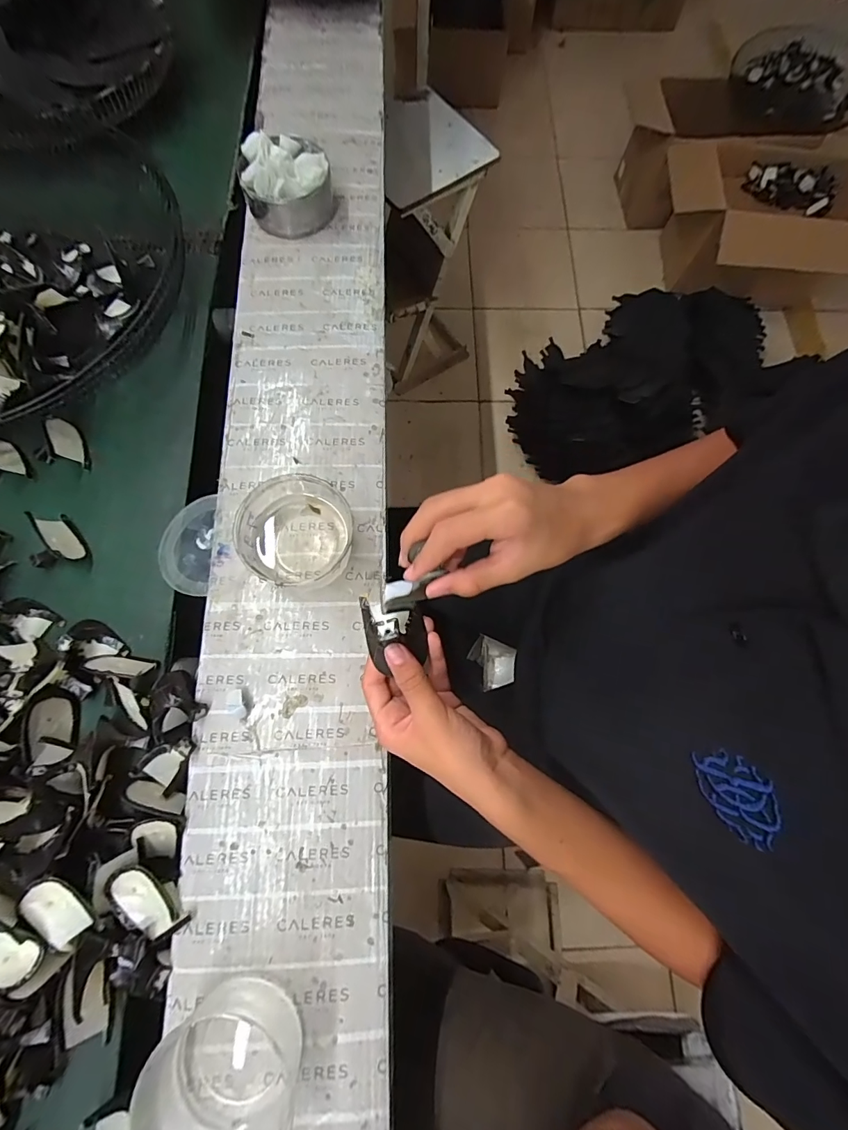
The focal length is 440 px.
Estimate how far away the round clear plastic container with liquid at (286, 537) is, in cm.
47.5
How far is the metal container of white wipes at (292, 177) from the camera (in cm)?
60.1
